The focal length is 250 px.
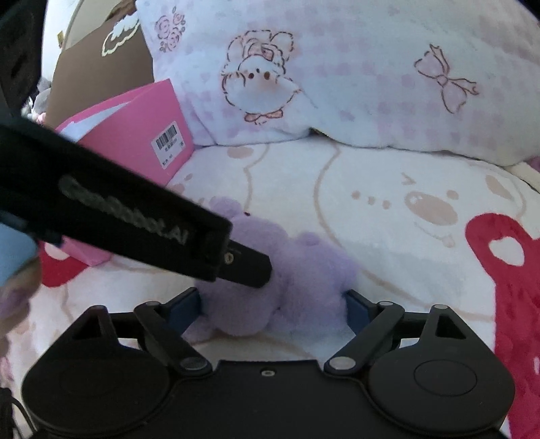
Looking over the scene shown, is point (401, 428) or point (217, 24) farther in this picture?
point (217, 24)

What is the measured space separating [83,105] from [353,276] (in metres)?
0.684

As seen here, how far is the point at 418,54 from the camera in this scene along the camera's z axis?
17.1 centimetres

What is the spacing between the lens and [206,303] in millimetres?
126

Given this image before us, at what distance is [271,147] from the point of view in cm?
27.3

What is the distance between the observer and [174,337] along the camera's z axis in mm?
69

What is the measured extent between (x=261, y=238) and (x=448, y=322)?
10.5 cm

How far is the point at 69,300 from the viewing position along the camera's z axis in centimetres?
18.6

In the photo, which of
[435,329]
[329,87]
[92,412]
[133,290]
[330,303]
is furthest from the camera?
[329,87]

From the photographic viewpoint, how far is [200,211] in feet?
0.202

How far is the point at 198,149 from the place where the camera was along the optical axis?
0.319 m

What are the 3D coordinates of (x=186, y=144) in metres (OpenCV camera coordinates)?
(-0.104, -0.116, 0.298)

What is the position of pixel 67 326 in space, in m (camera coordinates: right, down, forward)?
(-0.184, 0.084, 0.165)

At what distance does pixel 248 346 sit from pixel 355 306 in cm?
6.7

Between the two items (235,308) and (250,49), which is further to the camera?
(250,49)

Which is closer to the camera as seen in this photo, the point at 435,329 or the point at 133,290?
the point at 435,329

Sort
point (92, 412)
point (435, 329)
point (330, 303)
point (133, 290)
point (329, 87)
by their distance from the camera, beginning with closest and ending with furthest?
point (92, 412) < point (435, 329) < point (330, 303) < point (133, 290) < point (329, 87)

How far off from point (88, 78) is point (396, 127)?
65.6cm

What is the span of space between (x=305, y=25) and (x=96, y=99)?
0.501 m

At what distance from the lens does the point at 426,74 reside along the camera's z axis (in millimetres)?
175

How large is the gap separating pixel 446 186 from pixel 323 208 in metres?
0.123

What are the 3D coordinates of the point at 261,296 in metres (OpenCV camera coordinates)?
(-0.003, 0.031, 0.121)

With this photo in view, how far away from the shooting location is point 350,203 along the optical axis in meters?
0.197
